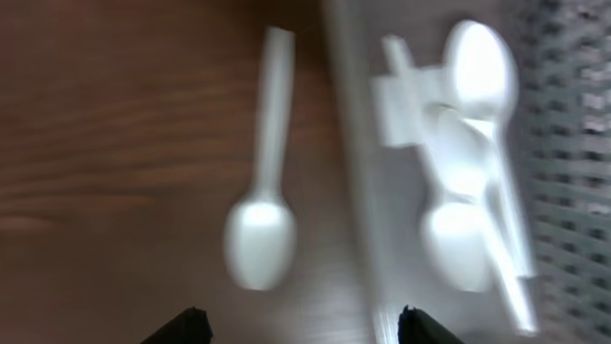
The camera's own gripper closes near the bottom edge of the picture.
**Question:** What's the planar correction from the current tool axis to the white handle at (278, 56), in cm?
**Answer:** Shift 1.3 cm left and 5.4 cm up.

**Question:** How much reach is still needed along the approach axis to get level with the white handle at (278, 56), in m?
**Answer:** Still 0.173 m.

